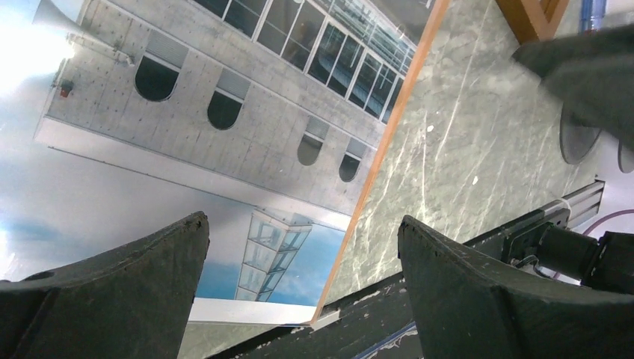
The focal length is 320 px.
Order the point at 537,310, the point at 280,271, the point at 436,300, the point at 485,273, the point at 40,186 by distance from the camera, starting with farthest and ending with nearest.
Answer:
1. the point at 280,271
2. the point at 40,186
3. the point at 436,300
4. the point at 485,273
5. the point at 537,310

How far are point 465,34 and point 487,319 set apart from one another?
0.275 meters

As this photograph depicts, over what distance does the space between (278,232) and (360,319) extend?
134 millimetres

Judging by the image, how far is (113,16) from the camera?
0.135 m

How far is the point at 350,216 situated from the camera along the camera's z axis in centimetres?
24.2

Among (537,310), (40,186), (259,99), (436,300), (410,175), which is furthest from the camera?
(410,175)

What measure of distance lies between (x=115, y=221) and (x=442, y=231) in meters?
0.290

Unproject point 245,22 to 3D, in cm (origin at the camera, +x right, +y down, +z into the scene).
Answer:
(-3.6, -8.2, 16.6)

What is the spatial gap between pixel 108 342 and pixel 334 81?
0.176 m

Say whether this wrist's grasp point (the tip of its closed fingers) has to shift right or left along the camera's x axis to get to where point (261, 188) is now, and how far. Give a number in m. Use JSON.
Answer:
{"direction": "left", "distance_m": 0.027}

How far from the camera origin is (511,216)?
0.420m

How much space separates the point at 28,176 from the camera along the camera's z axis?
13.2cm

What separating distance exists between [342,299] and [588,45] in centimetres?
24.7

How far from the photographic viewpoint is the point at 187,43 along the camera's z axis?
0.501ft

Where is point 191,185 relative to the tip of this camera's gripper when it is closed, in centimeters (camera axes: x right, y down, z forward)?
(-6.0, -1.5, 2.2)

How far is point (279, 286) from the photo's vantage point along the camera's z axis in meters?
0.224

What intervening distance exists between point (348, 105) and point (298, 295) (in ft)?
0.457

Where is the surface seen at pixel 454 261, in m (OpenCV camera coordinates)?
(0.039, 0.022, 0.090)

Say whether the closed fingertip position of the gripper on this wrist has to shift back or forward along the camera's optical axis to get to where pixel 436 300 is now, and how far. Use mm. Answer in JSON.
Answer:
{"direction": "back", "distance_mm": 47}

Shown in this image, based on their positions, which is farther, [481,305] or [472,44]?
[472,44]

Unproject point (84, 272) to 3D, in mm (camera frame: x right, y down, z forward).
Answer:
(-57, 22, 78)

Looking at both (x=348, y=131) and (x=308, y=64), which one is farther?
(x=348, y=131)

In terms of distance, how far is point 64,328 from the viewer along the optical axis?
6.4 cm

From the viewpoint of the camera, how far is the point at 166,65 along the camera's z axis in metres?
0.150

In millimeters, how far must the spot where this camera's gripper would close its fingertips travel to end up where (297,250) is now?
80

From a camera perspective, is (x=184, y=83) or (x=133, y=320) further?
(x=184, y=83)

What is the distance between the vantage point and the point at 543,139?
0.422 m
